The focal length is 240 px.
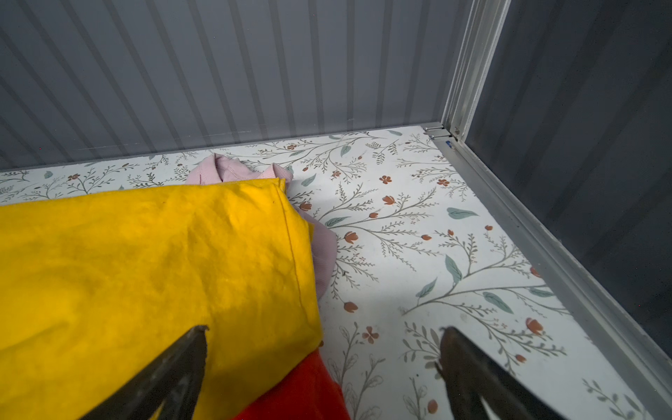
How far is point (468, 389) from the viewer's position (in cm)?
8.1

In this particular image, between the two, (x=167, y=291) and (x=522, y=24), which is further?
(x=522, y=24)

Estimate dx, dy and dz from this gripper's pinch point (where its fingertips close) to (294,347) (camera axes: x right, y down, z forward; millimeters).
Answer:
(-15, 23, 36)

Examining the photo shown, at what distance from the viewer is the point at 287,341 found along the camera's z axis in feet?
0.42

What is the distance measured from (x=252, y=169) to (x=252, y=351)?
0.29m

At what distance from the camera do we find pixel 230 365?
0.334 feet

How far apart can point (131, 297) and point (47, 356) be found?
2.8 centimetres

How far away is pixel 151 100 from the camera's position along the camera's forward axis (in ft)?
1.35

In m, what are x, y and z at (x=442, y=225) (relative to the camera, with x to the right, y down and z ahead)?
(0.133, 0.022, 0.263)

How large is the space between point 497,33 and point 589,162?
0.724 feet

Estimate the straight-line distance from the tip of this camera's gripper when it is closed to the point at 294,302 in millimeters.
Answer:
51

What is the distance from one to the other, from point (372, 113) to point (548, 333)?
382 mm

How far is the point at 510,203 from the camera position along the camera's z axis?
0.30 meters

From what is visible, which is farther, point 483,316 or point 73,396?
point 483,316

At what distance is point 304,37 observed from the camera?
0.37 metres

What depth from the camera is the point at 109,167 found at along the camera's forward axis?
40.8 cm

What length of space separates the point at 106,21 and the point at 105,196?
36.8 cm

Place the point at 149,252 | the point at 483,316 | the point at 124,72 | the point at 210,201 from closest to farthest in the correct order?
the point at 149,252
the point at 210,201
the point at 483,316
the point at 124,72

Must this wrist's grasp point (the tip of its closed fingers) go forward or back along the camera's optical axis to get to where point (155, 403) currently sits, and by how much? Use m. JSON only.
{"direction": "back", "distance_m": 0.031}

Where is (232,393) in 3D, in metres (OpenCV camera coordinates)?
(-0.038, 0.074, 0.099)

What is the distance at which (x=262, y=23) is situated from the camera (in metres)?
0.35

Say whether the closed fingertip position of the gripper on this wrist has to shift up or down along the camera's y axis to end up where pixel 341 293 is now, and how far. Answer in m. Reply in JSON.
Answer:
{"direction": "down", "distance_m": 0.026}

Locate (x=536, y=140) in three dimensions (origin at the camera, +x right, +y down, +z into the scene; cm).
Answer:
(27.7, -7.8, 30.6)

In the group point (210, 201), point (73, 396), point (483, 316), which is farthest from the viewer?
point (483, 316)

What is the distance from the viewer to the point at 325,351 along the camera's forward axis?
18.5 centimetres

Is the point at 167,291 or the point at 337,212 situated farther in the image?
the point at 337,212

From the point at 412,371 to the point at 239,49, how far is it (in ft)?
1.46
